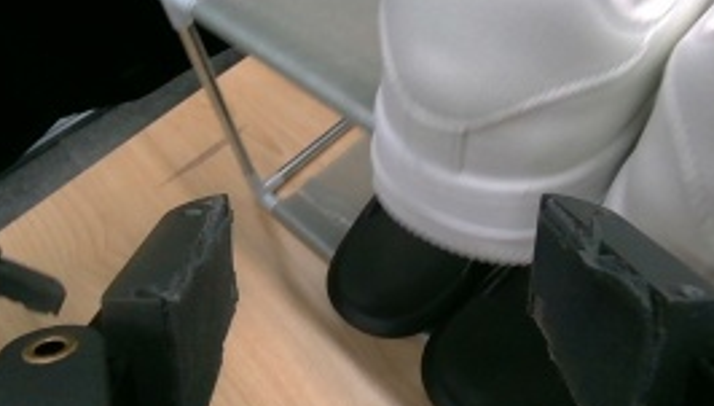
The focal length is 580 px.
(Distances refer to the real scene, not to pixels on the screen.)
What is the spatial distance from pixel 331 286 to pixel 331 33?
17.1cm

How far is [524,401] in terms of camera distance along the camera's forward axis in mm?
326

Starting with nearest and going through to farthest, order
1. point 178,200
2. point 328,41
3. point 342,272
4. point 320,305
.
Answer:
point 328,41, point 342,272, point 320,305, point 178,200

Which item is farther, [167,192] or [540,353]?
[167,192]

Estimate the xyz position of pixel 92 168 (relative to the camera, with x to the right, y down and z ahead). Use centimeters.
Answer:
(-24.1, -3.2, 52.0)

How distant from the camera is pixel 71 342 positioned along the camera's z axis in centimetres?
6.7

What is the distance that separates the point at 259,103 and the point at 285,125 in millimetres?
41

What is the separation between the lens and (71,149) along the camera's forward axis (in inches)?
66.51

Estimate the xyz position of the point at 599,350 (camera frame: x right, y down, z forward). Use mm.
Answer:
(33, 20, 80)

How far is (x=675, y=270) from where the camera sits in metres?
0.075

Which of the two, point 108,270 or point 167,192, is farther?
point 167,192

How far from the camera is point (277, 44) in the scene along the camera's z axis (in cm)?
28.5

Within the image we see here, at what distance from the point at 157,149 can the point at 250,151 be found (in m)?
0.090

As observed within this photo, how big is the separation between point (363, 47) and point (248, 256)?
0.221 meters

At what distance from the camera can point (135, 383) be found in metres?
0.070

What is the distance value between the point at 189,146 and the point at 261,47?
0.258 m

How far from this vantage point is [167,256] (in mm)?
78

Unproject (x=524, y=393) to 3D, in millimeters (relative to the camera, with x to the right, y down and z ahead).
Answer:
(93, 107, 328)

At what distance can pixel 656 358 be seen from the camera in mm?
70

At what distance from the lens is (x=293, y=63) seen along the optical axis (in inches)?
10.83

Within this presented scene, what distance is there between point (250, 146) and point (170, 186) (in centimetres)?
7.8

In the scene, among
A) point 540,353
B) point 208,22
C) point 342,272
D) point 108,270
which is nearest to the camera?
point 208,22

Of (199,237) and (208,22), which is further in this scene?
(208,22)
